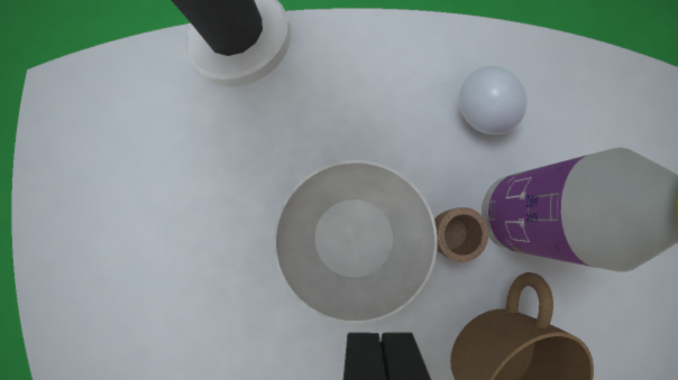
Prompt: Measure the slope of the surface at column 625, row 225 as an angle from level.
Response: 64 deg.

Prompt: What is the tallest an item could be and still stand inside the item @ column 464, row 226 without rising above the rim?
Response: 3 centimeters.

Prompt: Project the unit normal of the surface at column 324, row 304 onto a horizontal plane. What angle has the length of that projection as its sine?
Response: 72 deg.

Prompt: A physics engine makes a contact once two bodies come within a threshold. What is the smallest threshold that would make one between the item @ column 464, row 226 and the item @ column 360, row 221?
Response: 1 centimeter.

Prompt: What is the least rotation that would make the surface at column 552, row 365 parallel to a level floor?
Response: 86 deg.

